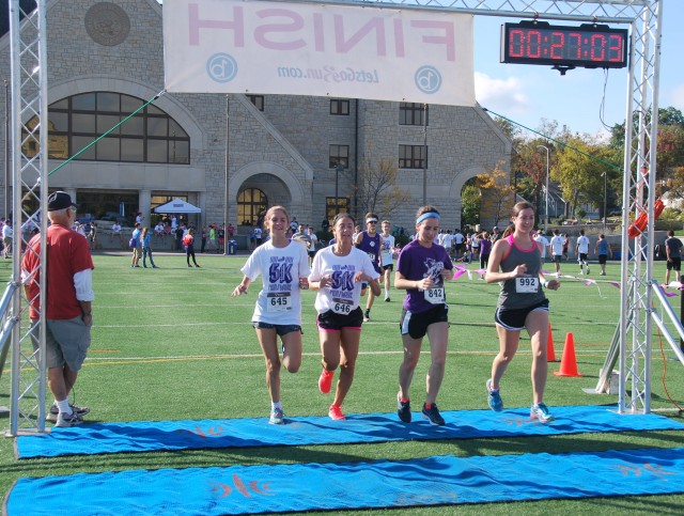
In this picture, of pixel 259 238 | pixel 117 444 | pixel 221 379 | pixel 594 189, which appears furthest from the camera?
pixel 594 189

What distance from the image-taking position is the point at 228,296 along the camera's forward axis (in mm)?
20266

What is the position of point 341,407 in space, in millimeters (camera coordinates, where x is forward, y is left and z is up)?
(8141, 5, -1534)

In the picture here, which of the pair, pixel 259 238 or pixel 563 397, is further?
pixel 259 238

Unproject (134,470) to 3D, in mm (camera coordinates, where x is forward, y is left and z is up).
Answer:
(6051, 1584, -1621)

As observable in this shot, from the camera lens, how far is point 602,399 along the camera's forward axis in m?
8.87

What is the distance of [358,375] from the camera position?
9852 millimetres

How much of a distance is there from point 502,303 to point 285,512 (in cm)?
356

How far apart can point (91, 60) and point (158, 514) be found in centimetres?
4895

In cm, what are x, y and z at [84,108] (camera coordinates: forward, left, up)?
(5059, 1638, 954)

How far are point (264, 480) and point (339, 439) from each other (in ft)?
3.83

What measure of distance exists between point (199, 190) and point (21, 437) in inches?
1849

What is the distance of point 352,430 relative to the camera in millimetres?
7195

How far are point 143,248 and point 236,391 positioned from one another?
23.7 m

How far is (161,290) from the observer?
21.7m

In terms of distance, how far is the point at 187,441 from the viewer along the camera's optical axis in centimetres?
679

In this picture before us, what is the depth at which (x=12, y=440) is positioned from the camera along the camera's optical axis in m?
6.80

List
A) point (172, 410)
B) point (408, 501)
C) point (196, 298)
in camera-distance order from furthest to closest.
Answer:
point (196, 298), point (172, 410), point (408, 501)

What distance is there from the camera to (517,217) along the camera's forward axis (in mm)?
7855

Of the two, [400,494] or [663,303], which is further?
[663,303]

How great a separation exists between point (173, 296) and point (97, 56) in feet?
114

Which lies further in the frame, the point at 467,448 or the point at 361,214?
the point at 361,214

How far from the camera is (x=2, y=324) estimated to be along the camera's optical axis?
703 centimetres
